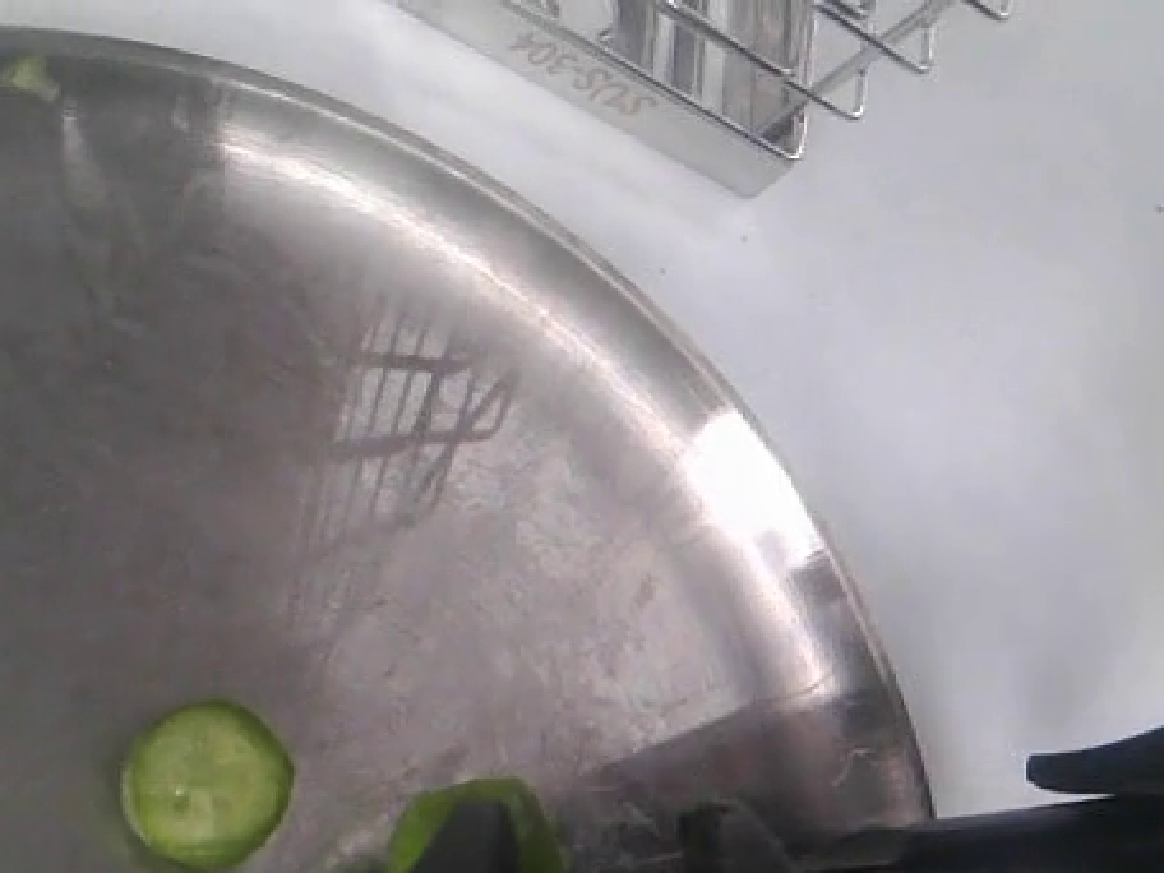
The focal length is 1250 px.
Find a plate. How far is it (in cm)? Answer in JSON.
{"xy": [187, 389], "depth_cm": 19.3}
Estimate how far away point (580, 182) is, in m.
0.275
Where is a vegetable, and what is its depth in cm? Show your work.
Location: (210, 772)
Edges: (151, 730), (261, 840)
Apparent span = √((261 - 151)² + (840 - 730)²) = 156 px
True span ≈ 2.1 cm
Distance = focal length × true span / apparent span = 1250 × 2.1 / 156 = 16.8 cm
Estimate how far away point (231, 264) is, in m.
0.199
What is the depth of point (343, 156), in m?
0.209
